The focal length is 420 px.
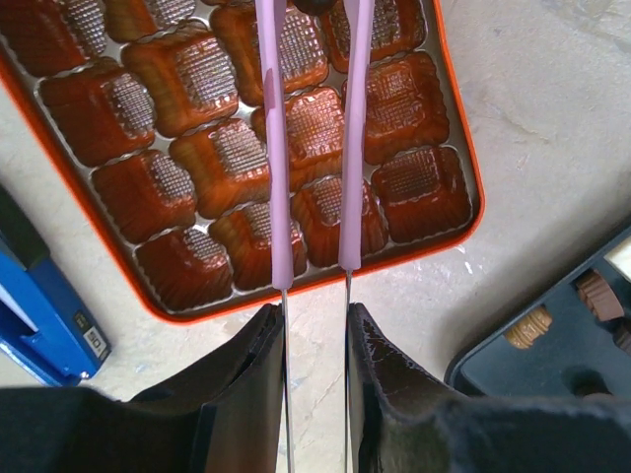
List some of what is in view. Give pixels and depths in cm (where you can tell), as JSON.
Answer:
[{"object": "black tray", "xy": [526, 389]}, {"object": "dark scrap", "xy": [315, 5]}, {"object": "blue stapler", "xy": [15, 286], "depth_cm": 26.7}, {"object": "orange box", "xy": [185, 271], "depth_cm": 24.6}]

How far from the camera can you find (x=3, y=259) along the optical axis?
260 millimetres

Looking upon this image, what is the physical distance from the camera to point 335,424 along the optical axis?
1.096 ft

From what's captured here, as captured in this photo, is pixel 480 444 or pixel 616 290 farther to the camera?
pixel 616 290

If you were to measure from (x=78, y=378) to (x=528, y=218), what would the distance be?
32.0cm

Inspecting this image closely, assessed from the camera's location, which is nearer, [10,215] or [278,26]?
[278,26]

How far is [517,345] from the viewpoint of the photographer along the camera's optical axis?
0.275 meters

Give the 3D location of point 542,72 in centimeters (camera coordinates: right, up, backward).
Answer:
(12.2, 8.8, -22.0)

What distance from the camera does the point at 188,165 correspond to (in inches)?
8.18

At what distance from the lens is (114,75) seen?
20.2 centimetres

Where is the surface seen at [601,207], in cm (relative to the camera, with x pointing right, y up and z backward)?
(17.5, 1.8, -24.7)

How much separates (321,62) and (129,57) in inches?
3.55

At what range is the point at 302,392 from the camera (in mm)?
323

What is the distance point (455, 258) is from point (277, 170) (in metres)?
0.176

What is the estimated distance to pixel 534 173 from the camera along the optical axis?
0.795 feet

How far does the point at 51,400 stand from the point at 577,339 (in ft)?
1.085

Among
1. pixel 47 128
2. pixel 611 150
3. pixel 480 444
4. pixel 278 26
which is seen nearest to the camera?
pixel 480 444

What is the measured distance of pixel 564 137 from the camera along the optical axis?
0.233 meters
